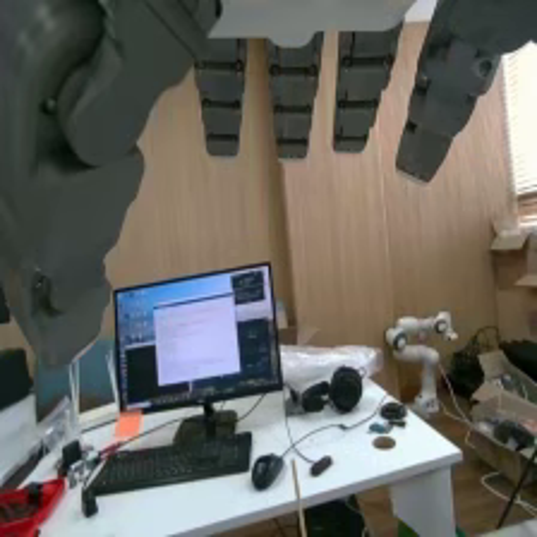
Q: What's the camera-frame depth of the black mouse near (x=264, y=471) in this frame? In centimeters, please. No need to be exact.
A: Roughly 79 centimeters.
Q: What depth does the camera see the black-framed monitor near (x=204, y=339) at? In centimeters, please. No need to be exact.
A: Roughly 109 centimeters.
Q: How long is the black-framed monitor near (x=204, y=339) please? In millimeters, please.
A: Roughly 540 millimeters.
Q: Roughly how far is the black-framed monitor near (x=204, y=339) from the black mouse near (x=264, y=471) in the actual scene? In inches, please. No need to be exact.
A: Roughly 16 inches.
